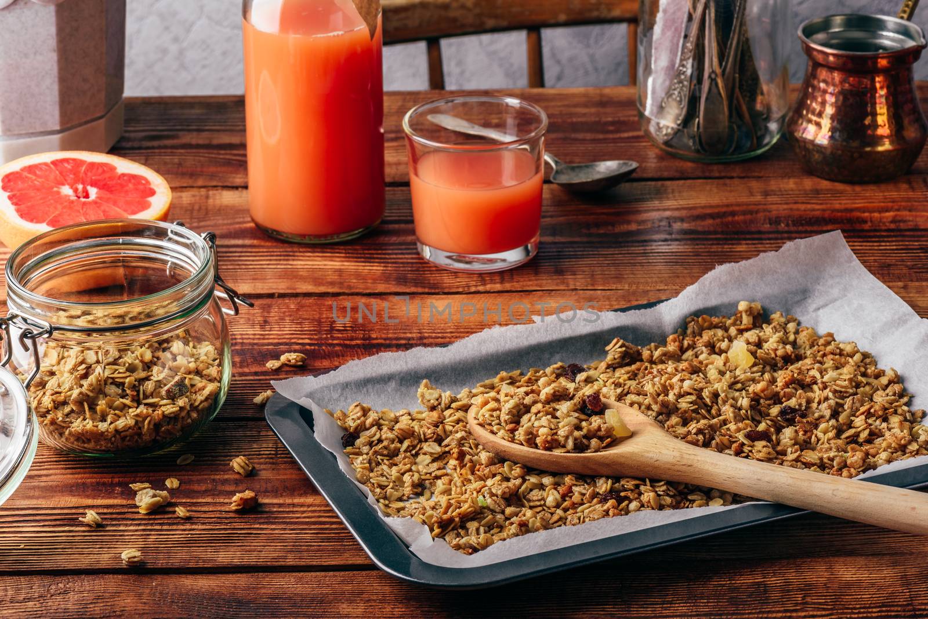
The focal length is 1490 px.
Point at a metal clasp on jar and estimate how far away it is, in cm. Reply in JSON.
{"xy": [219, 280], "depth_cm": 67.8}
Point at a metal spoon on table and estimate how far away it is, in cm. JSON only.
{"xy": [559, 168], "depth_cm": 89.5}
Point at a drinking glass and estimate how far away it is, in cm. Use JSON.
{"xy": [477, 182], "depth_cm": 79.1}
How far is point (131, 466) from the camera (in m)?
0.661
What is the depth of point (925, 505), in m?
0.596
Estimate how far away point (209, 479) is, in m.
0.658
